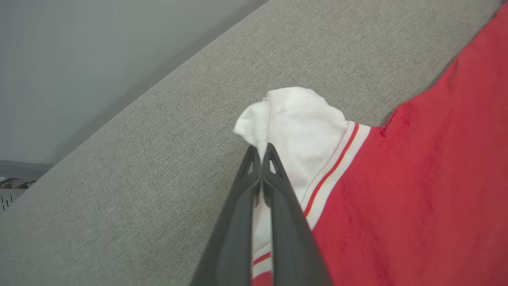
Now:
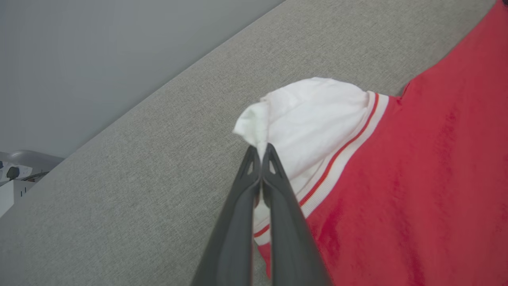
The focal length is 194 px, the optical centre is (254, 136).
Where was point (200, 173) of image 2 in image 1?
[180, 206]
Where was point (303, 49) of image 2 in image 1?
[288, 65]
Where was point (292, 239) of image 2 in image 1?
on the gripper
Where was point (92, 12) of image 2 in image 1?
[53, 13]
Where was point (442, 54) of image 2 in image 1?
[431, 74]
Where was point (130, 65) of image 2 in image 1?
[102, 66]
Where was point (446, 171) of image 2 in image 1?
[427, 202]
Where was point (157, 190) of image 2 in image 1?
[136, 223]
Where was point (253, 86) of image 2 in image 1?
[235, 107]
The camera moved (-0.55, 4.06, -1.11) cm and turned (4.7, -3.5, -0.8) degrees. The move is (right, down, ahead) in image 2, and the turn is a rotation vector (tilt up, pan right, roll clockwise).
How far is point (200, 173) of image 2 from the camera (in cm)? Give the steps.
Match in image 1: (180, 206)
Lens distortion: small
Corrected for the turn = (180, 206) rotated by (-4.7, 3.5, 0.8) degrees = (190, 222)
Parallax in y = 222 - 173 = 49 px
Pixels from centre = 222 - 136 = 86 px
Depth = (focal length * move down - pixels from centre * move ahead) / parallax = (194 * 4.06 - 86 * (-1.11)) / 49 = (787.64 - (-95.46)) / 49 = 883.1 / 49 = 18.0 cm
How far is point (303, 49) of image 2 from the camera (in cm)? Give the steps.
Match in image 1: (288, 65)
Lens distortion: small
Corrected for the turn = (288, 65) rotated by (-4.7, 3.5, 0.8) degrees = (300, 82)
Parallax in y = 82 - 49 = 33 px
Pixels from centre = 82 - 136 = -54 px
Depth = (focal length * move down - pixels from centre * move ahead) / parallax = (194 * 4.06 - (-54) * (-1.11)) / 33 = (787.64 - 59.94) / 33 = 727.7 / 33 = 22.1 cm
